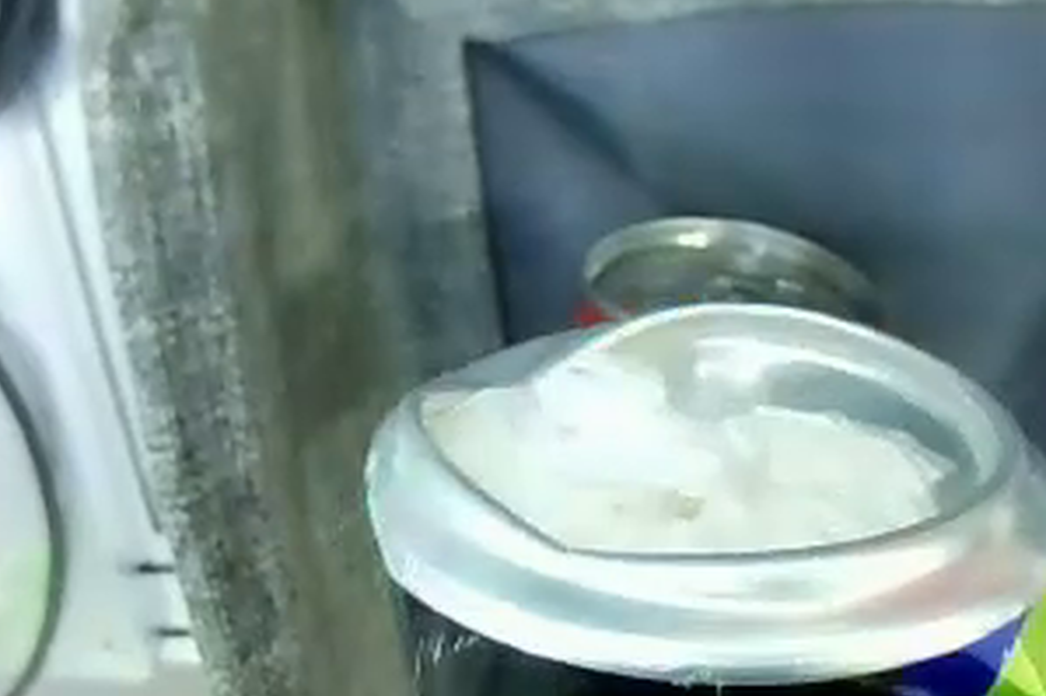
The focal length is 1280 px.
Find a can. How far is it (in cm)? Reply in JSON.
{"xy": [697, 257], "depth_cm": 22.9}
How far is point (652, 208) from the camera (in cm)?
23.7
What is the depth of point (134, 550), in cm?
48.0
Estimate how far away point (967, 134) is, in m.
0.222
